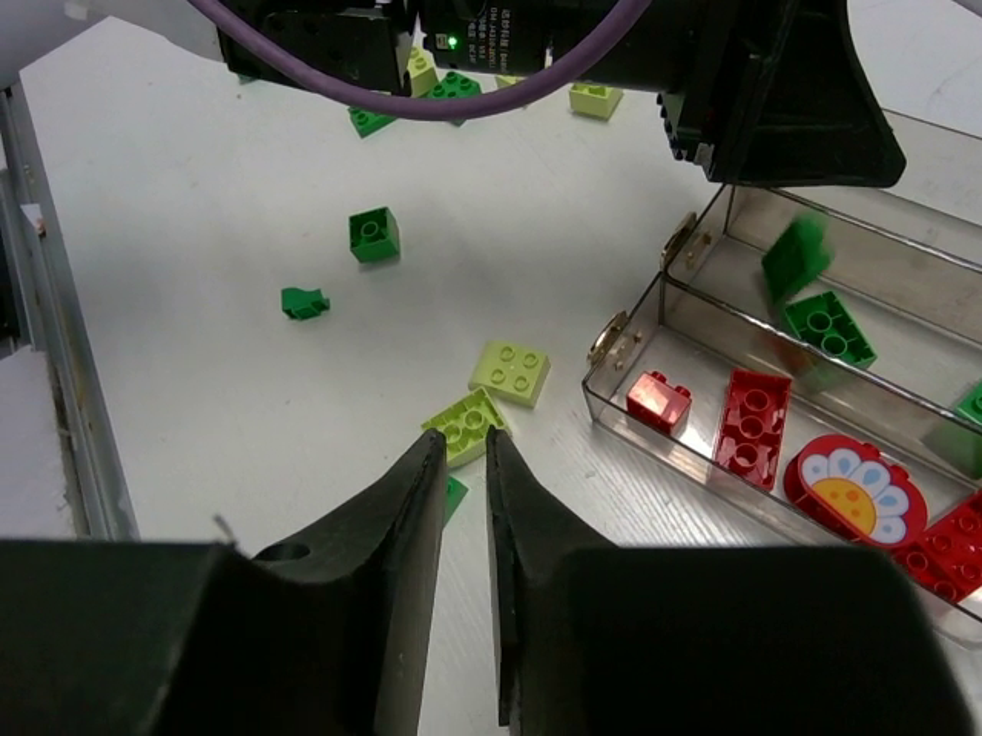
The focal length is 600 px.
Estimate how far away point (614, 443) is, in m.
0.367
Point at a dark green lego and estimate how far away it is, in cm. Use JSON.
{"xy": [800, 256], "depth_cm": 34.8}
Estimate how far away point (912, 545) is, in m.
0.288
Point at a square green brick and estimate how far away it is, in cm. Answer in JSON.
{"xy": [513, 371], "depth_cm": 37.9}
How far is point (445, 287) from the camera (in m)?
0.437
